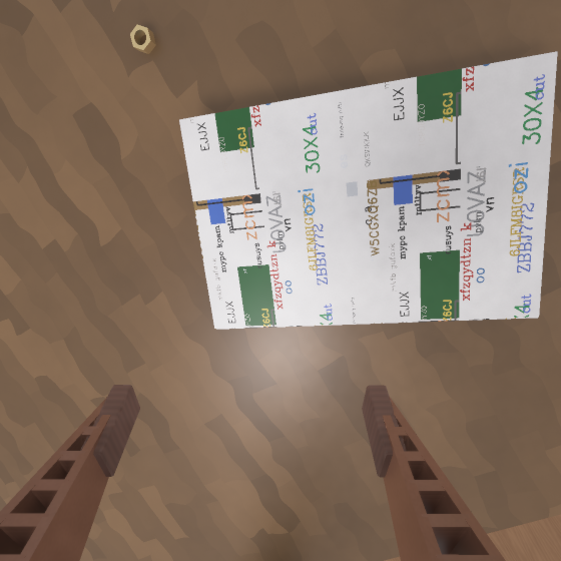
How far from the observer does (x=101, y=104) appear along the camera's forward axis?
0.776 feet

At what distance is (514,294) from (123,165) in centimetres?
27.0

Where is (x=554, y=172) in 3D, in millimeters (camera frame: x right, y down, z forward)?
(160, -63, 196)

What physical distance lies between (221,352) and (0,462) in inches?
11.59

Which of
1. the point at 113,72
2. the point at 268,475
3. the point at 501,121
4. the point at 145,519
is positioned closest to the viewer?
the point at 501,121

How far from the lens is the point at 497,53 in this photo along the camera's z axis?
187 mm

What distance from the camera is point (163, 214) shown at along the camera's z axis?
9.78 inches

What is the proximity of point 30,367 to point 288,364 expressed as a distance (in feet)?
0.80

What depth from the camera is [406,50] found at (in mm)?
194

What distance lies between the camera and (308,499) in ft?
0.95

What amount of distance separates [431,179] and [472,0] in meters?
0.10

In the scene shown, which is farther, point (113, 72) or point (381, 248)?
point (113, 72)

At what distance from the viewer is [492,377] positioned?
0.23m

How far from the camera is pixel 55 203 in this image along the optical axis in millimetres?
263

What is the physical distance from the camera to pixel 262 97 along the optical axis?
215mm

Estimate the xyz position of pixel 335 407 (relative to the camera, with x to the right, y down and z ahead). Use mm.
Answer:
(43, 99, 262)

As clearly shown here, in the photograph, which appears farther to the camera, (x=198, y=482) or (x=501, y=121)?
(x=198, y=482)
